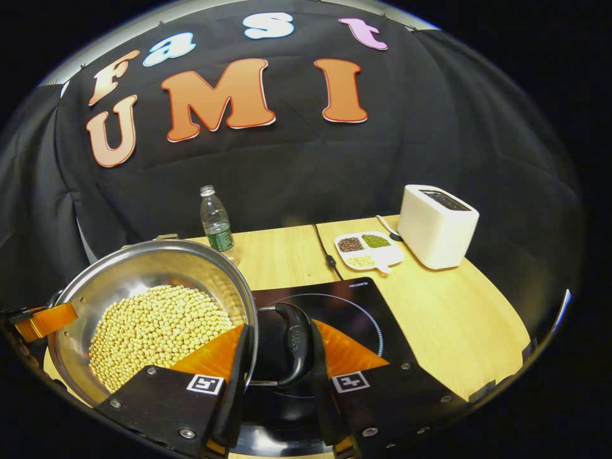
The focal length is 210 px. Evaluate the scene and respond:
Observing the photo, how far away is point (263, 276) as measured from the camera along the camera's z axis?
1.504ft

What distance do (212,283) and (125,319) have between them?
14.2 cm

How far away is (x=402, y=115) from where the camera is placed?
2.008 feet

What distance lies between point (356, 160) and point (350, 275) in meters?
0.465

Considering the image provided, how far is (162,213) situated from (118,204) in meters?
0.208

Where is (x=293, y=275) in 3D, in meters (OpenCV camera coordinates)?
(-0.027, 0.118, 0.460)

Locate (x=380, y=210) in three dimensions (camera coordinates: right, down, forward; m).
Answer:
(0.305, -0.087, 0.800)

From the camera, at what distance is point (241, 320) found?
0.169m

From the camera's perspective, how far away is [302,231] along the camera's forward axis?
66.7cm

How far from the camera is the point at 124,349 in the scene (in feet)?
0.398

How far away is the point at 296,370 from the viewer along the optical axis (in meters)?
0.093

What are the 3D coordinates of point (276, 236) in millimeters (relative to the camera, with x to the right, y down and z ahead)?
(-91, 24, 647)

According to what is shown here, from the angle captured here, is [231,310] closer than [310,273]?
Yes

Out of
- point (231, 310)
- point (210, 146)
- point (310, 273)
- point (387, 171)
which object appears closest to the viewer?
point (231, 310)

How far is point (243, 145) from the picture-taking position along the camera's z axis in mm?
599

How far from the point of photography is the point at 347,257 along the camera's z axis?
0.497m

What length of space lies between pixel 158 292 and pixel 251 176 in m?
0.542

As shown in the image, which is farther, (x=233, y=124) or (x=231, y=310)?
(x=233, y=124)

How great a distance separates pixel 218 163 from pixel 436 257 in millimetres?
703

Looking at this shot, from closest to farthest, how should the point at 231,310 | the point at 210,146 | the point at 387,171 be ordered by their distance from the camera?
the point at 231,310, the point at 210,146, the point at 387,171

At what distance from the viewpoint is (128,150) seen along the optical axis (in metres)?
0.477

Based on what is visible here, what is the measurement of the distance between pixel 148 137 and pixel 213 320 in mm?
722
